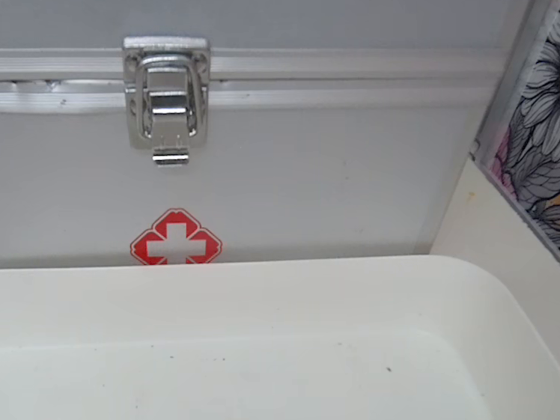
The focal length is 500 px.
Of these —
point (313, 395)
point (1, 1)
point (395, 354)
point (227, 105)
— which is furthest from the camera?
point (395, 354)

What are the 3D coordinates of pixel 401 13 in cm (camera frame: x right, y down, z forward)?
(4.0, -6.2, 19.5)

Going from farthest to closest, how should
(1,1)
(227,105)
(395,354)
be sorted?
(395,354) → (227,105) → (1,1)

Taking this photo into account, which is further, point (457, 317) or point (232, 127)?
point (457, 317)

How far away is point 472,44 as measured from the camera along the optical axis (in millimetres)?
208

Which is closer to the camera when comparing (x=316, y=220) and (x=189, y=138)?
(x=189, y=138)

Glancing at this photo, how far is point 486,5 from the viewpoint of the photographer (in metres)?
0.201

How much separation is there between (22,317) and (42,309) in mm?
11

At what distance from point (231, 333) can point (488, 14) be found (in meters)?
0.161

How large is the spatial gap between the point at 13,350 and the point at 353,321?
171 millimetres

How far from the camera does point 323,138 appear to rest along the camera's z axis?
21.4cm

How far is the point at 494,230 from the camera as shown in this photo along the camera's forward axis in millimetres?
351

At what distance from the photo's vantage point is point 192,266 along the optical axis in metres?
0.236

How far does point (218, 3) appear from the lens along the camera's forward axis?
0.583 feet

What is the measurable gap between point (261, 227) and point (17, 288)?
4.62 inches

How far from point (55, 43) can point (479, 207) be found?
0.296 metres

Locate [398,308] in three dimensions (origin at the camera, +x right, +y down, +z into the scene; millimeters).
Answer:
(59, 49, 265)

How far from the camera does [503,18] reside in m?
0.205

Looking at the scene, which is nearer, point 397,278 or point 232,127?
point 232,127

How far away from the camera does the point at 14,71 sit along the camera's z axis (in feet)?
0.562

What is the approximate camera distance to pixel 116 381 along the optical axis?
0.217 m

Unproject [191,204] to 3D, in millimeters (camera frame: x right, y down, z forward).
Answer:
(-40, -1, 216)

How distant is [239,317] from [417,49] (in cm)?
13.4
